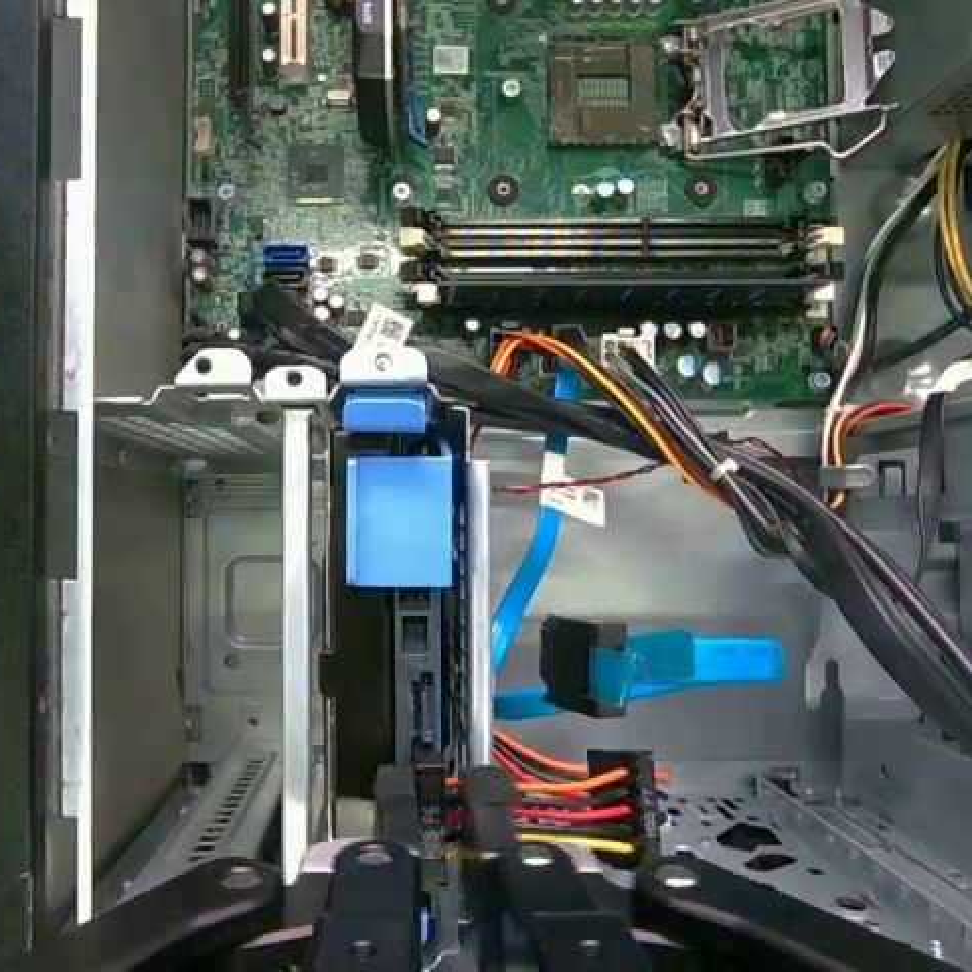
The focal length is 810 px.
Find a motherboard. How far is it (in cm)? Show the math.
Position in the image: (466, 167)
Endpoints: (191, 201), (833, 201)
Apparent size = 833 - 191 = 642 px
True size ≈ 24.2 cm
Distance from the camera = focal length · true size / apparent size = 810 · 24.2 / 642 = 30.5 cm
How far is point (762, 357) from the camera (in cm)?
30.2
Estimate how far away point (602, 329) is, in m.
0.296
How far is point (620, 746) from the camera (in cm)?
31.4
